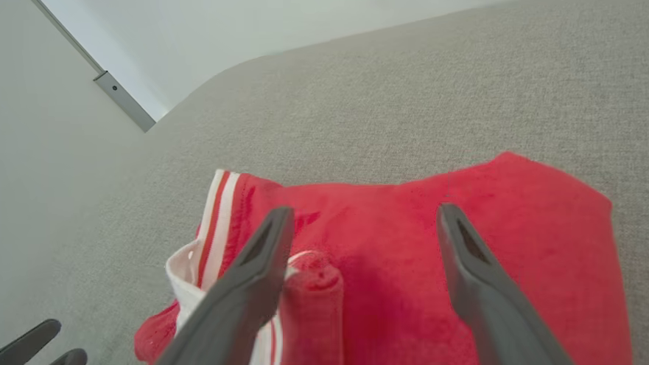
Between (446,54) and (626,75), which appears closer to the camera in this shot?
(626,75)

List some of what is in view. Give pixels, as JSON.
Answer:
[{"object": "red cloth", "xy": [532, 246]}]

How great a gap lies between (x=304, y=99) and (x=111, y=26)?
94.4cm

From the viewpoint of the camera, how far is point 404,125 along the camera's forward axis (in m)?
0.239

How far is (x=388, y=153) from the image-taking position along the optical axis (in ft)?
0.742

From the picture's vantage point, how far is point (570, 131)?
16.4cm

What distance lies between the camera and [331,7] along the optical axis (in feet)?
2.155

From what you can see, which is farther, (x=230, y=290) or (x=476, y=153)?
(x=476, y=153)

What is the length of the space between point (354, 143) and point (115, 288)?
0.216m

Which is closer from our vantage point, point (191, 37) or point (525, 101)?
point (525, 101)

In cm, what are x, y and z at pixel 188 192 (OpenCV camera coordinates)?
(-11.8, 0.9, 33.2)

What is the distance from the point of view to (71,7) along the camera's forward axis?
1004 millimetres

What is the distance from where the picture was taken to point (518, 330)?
0.063 meters

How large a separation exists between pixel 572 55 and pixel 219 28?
78.4 cm

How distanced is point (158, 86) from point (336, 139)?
102.3 centimetres

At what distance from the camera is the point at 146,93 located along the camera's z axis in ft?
3.885

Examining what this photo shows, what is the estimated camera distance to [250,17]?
2.532ft

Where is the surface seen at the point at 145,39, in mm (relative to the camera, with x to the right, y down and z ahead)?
(-454, -365, 1006)
